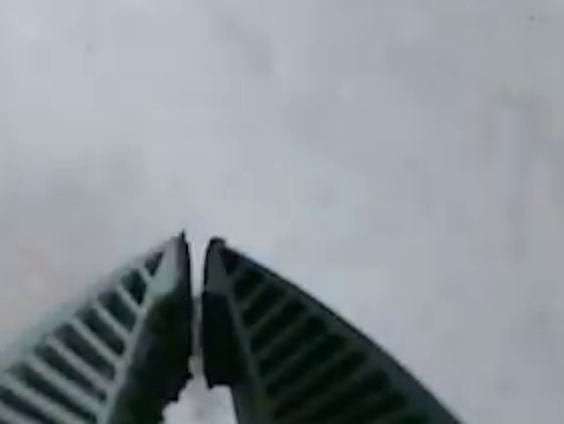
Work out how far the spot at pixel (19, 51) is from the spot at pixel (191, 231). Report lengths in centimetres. 4.8
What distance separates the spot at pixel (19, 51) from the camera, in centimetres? 16.8
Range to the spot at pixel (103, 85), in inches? 6.5
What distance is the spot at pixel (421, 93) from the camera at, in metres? 0.161
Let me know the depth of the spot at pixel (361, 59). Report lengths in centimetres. 16.3
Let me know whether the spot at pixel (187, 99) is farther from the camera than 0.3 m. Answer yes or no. No.
